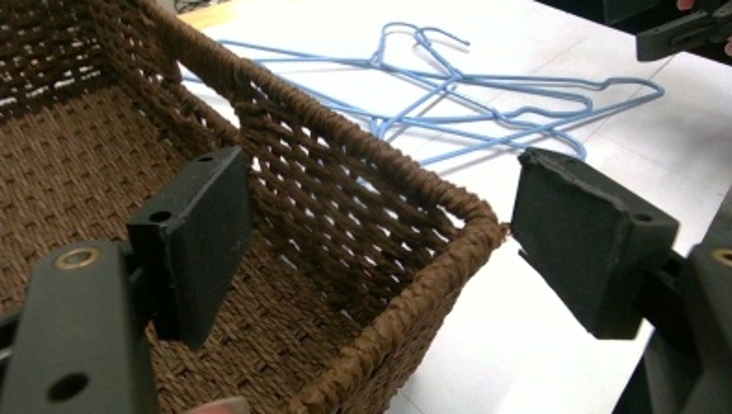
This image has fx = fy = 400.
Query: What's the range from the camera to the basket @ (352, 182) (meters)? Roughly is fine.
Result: 0.17 m
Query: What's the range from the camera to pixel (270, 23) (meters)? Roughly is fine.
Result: 0.48 m
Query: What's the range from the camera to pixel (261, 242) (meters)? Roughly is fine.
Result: 0.26 m
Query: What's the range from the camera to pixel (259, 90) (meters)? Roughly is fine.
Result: 0.19 m
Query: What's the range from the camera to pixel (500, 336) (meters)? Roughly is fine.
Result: 0.23 m
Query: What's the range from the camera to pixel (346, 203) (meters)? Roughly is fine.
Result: 0.18 m
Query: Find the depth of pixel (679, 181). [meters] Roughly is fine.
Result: 0.34 m
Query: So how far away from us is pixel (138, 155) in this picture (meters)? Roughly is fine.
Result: 0.30 m
